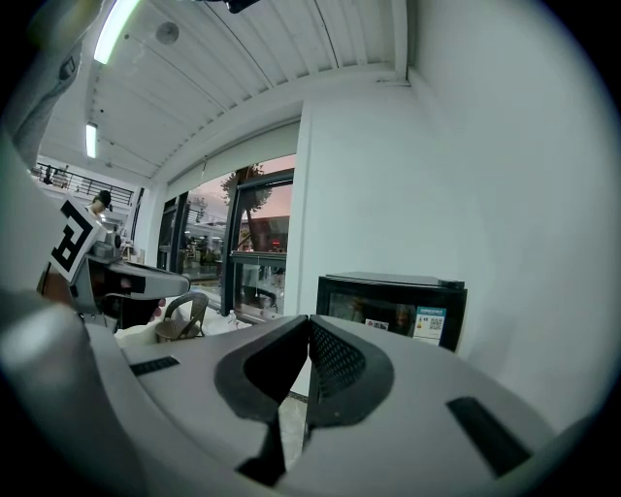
Q1. What's the camera depth reading for the spot at column 246, row 155?
A1. 1.44 meters

Q2. distance from camera to the spot at column 388, row 271?
A2. 0.70 meters

Q3. In this picture, how far from the camera is the spot at column 354, row 280?
A3. 0.37 meters

Q4. So is the spot at column 217, row 294 further from the camera than 3 meters, would you say?
A4. no

